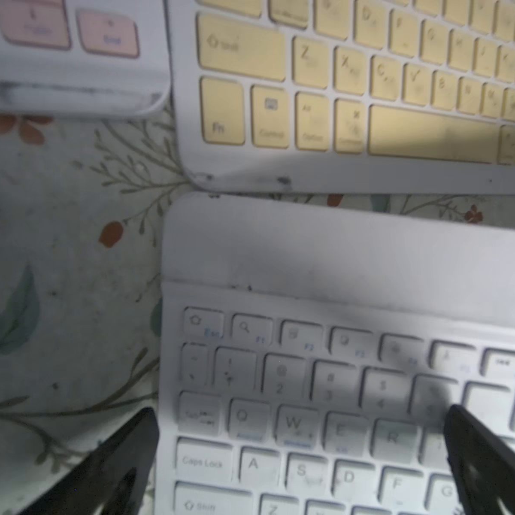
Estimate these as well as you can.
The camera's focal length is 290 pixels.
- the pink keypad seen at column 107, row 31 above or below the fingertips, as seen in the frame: above
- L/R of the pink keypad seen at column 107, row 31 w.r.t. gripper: left
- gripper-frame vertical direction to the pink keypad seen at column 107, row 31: up
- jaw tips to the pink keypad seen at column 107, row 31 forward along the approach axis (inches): 1.5
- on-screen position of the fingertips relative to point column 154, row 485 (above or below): above
